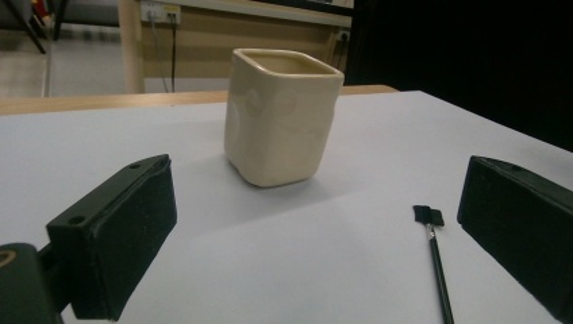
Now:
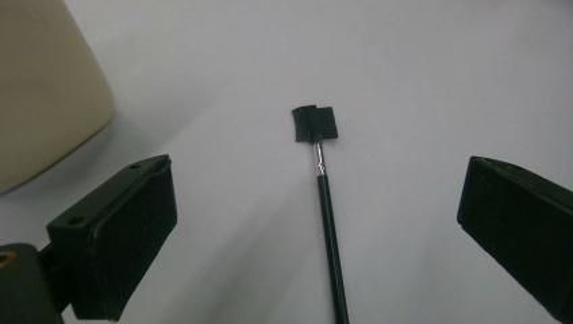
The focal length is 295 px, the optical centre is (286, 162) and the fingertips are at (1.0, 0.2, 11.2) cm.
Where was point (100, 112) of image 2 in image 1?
[311, 170]
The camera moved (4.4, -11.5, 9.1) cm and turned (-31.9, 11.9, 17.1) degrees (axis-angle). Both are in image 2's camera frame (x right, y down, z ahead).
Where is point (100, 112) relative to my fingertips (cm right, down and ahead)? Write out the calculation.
Same point in image 1: (311, 170)
Lens distortion: small
Without the rotation = (311, 170) rotated by (31.9, -11.9, -17.1) degrees = (221, -8)
Parallax in x = 221 − 100 = 121 px
Pixels from centre = 221 − 286 = -65 px
Depth = (focal length × move right − pixels from centre × move ahead) ÷ parallax = (295 × 4.4 − (-65) × 9.1) ÷ 121 = (1298 − (-591.5)) ÷ 121 = 1889.5 ÷ 121 = 15.6 cm
Right of the camera ≈ -10.0 cm
Down from the camera ≈ -2.7 cm
From the fingertips = (right, down, depth) − fingertips = (-10.0, -2.7, 15.6) − (1.0, 0.2, 11.2) = (-11.0, -2.9, 4.4) cm
If I closed now, would that point be between the fingertips? no
